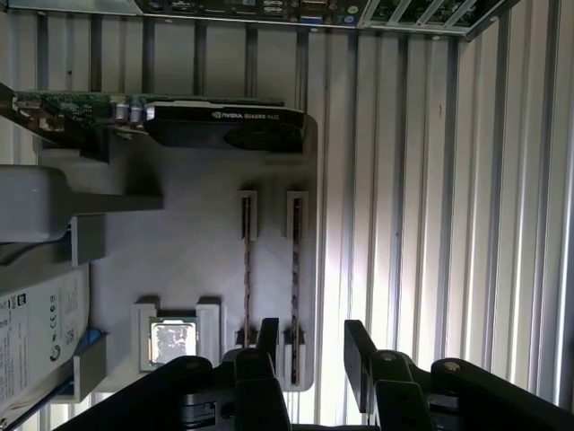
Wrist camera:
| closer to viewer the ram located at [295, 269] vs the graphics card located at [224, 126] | The graphics card |
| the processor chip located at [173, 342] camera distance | 26.1 cm |
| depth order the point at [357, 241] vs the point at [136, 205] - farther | The point at [357, 241] |
